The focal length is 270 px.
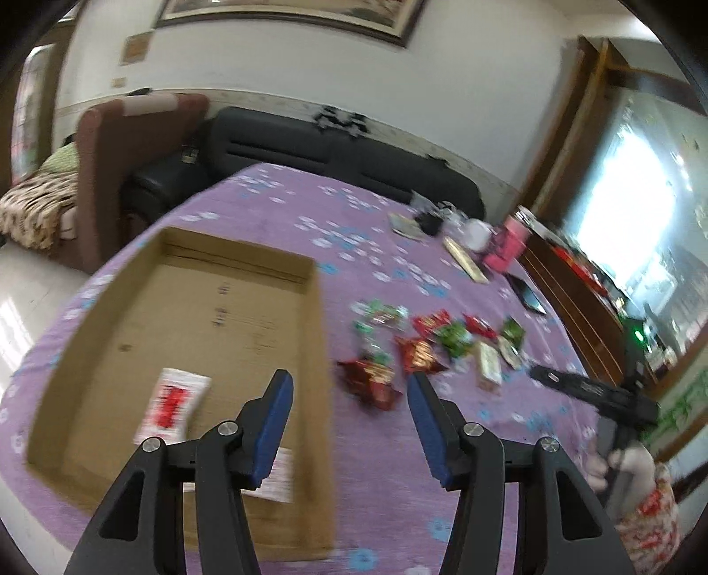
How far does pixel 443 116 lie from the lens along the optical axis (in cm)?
138.8

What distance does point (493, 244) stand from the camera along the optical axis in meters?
0.570

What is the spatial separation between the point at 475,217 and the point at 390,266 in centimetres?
145.4

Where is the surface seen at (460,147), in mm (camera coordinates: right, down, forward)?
(752, -1068, 1514)

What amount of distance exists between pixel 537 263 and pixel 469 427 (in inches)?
60.70

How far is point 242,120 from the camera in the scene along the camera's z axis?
1232 millimetres

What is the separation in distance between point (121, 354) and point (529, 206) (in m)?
2.015

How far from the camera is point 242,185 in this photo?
1.654ft

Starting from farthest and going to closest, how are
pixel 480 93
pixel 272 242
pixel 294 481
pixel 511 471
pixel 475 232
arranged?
1. pixel 480 93
2. pixel 475 232
3. pixel 272 242
4. pixel 294 481
5. pixel 511 471

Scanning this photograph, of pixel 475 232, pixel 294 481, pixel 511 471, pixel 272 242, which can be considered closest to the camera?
pixel 511 471

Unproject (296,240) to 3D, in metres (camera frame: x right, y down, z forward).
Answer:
(-0.084, -0.101, 0.409)

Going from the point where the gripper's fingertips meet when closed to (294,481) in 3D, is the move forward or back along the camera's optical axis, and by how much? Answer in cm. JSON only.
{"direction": "forward", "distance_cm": 2.9}

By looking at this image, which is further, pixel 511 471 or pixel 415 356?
pixel 415 356

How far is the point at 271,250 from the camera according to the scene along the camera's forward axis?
307mm

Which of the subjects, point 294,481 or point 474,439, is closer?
point 474,439

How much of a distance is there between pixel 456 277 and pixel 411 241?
13.3 cm

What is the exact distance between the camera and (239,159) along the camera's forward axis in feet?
4.214

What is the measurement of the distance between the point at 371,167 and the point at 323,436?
1527mm

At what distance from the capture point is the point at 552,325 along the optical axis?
0.505m

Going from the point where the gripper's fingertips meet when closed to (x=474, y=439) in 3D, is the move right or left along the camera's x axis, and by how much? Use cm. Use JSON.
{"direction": "right", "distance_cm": 3.8}

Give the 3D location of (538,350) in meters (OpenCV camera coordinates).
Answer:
(0.352, 0.085, 0.415)

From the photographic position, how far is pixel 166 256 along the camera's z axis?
0.276 m

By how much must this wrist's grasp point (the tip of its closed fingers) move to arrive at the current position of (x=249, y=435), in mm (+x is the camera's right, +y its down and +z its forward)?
(-31, 6, -57)

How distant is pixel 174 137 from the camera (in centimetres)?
108.4

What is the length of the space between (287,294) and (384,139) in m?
1.626

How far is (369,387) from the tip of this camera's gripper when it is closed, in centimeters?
10.3

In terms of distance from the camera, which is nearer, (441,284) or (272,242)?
(272,242)
